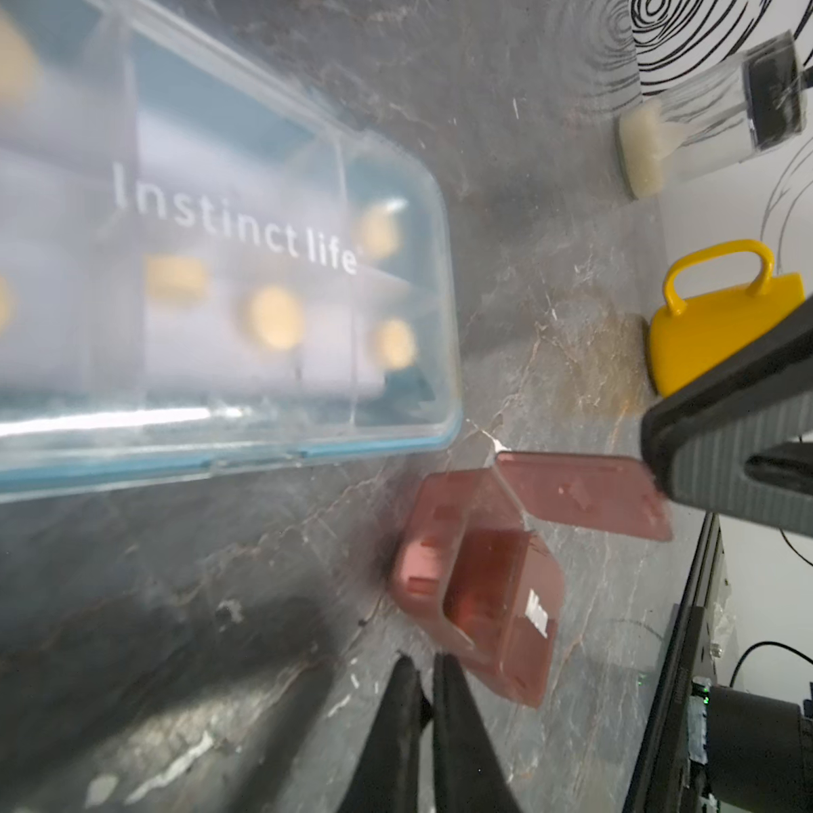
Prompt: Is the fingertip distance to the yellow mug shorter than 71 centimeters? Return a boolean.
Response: true

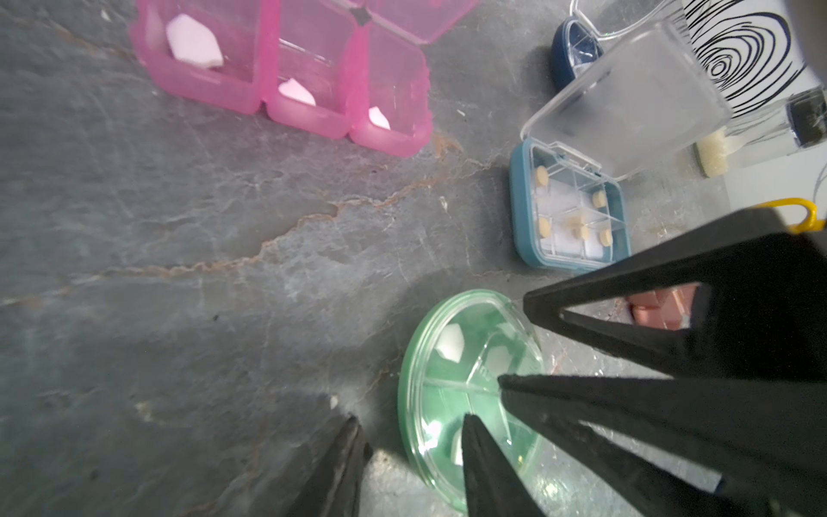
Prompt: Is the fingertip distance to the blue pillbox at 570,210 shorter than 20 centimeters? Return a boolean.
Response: true

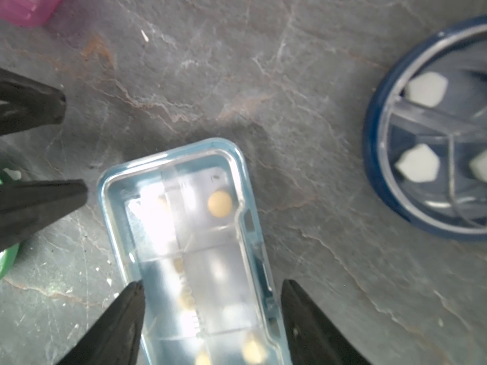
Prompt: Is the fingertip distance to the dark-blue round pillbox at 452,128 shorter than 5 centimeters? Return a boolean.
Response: false

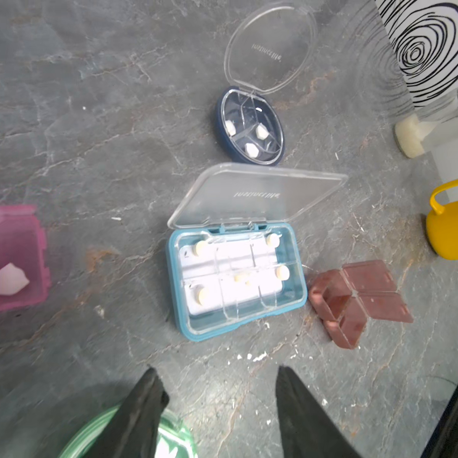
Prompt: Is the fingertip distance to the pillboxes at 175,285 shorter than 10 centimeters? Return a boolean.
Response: true

